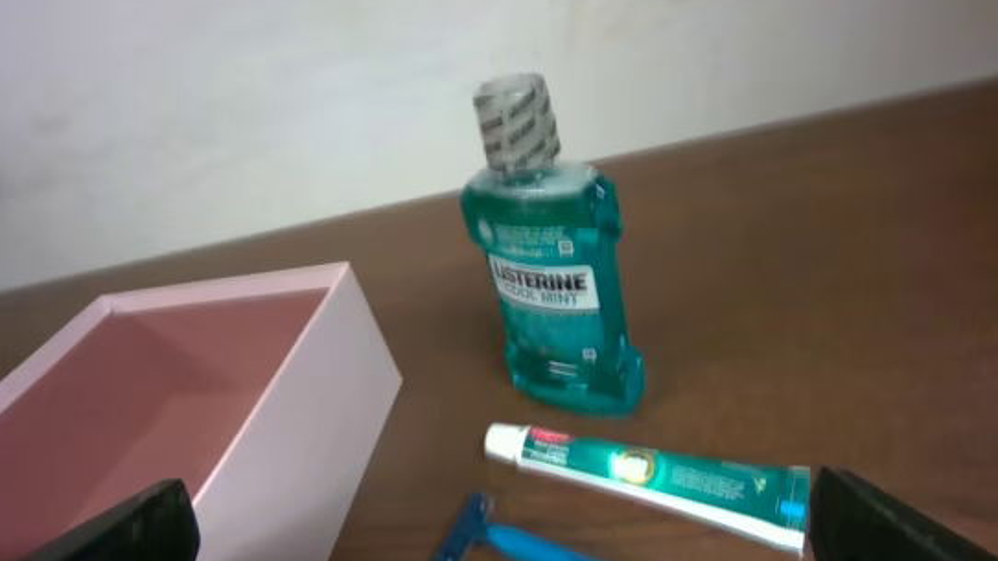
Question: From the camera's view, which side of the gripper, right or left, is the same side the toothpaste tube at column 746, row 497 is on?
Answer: right

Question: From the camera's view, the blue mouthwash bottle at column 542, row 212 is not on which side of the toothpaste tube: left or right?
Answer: right

